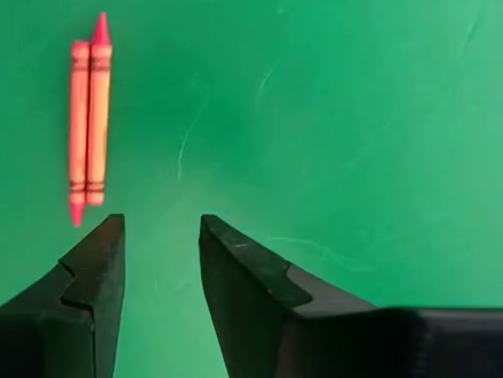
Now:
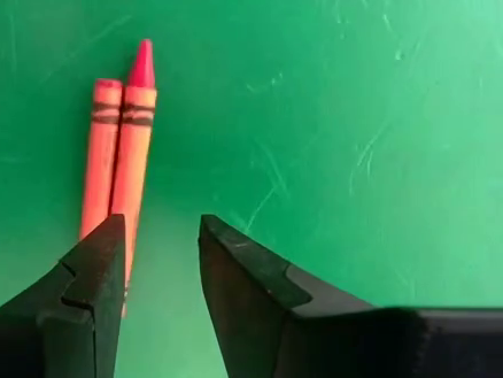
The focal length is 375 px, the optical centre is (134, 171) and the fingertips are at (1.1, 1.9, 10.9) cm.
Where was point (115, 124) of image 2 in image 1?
[86, 72]
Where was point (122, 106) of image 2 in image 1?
[90, 59]
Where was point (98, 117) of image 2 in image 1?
[75, 67]
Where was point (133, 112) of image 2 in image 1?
[97, 62]
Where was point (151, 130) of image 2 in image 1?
[109, 73]
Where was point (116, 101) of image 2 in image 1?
[86, 56]
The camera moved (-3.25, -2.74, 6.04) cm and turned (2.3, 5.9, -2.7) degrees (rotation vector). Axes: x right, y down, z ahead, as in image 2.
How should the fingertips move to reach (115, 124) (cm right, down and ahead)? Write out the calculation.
Same point in image 1: (86, 72)
Lens distortion: small
With the camera's turn undone = (86, 72) rotated by (-2.3, -5.9, 2.7) degrees = (51, 83)
Disparity in x = 51 - 115 = -64 px
Pixels from centre = 51 - 134 = -83 px
Depth = (focal length * move right - pixels from centre * move ahead) / disparity = (375 * (-3.25) - (-83) * 6.04) / (-64) = (-1218.75 - (-501.32)) / (-64) = -717.43 / (-64) = 11.2 cm
Right of the camera = (x - centre x) * depth / focal length = (115 - 134) * 11.2 / 375 = -0.6 cm
Down from the camera = (y - centre y) * depth / focal length = (124 - 171) * 11.2 / 375 = -1.4 cm
Offset = (right, down, depth) - fingertips = (-0.6, -1.4, 11.2) - (1.1, 1.9, 10.9) = (-1.7, -3.3, 0.3) cm
Is that point where the fingertips would close? no
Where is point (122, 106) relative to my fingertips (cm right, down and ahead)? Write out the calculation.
Same point in image 1: (90, 59)
Lens distortion: small
With the camera's turn undone = (90, 59) rotated by (-2.3, -5.9, 2.7) degrees = (56, 71)
Disparity in x = 56 - 122 = -66 px
Pixels from centre = 56 - 134 = -78 px
Depth = (focal length * move right - pixels from centre * move ahead) / disparity = (375 * (-3.25) - (-78) * 6.04) / (-66) = (-1218.75 - (-471.12)) / (-66) = -747.63 / (-66) = 11.3 cm
Right of the camera = (x - centre x) * depth / focal length = (122 - 134) * 11.3 / 375 = -0.4 cm
Down from the camera = (y - centre y) * depth / focal length = (106 - 171) * 11.3 / 375 = -2.0 cm
Offset = (right, down, depth) - fingertips = (-0.4, -2.0, 11.3) - (1.1, 1.9, 10.9) = (-1.5, -3.9, 0.4) cm
Is that point where the fingertips would close? no
